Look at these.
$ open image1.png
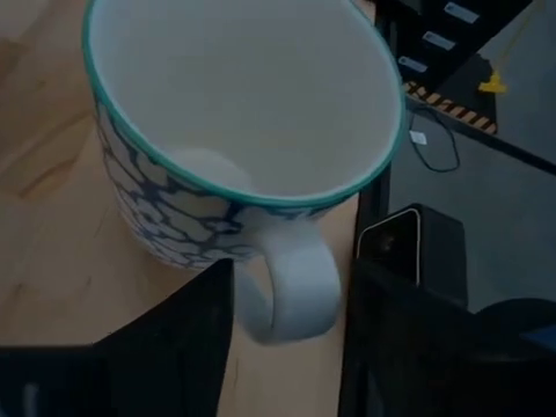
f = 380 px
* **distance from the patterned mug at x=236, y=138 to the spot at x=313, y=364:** 115 mm
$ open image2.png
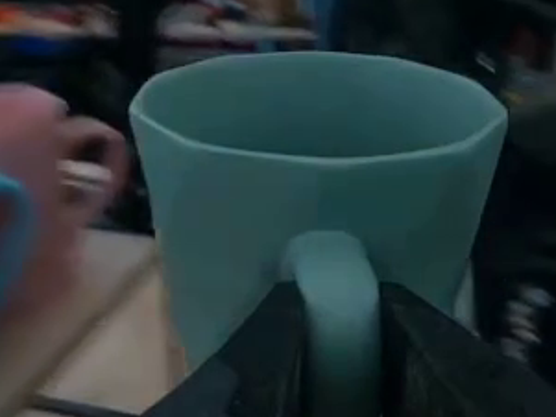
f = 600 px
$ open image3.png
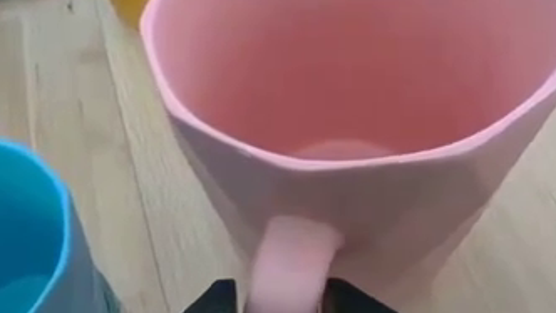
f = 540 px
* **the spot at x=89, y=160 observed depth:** 407 mm
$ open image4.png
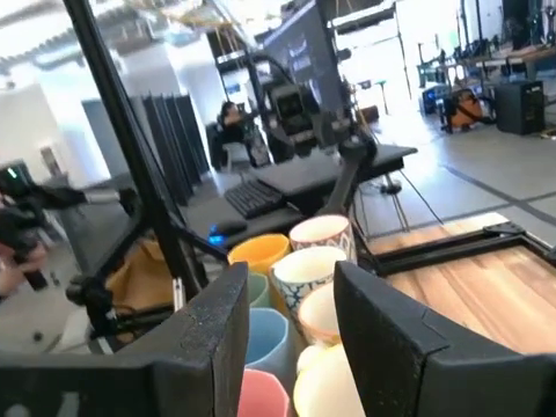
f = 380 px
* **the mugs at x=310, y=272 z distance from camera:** 395 mm
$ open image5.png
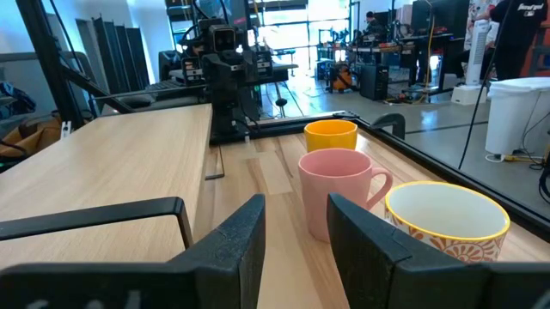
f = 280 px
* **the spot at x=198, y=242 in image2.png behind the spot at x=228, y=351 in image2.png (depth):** 56 mm
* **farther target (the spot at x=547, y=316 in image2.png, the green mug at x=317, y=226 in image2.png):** The spot at x=547, y=316 in image2.png
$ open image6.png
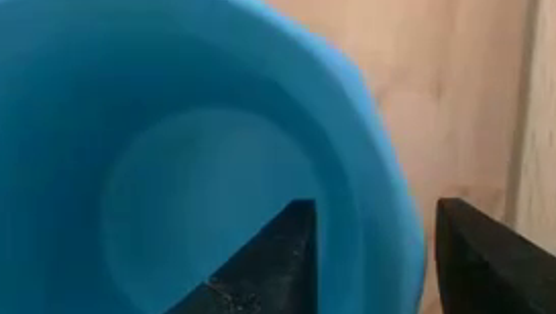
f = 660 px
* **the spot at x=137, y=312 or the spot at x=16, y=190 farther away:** The spot at x=137, y=312
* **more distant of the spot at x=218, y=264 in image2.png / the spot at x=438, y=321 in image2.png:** The spot at x=218, y=264 in image2.png
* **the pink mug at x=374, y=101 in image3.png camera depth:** 182 mm
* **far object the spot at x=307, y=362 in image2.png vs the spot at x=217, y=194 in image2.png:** The spot at x=217, y=194 in image2.png
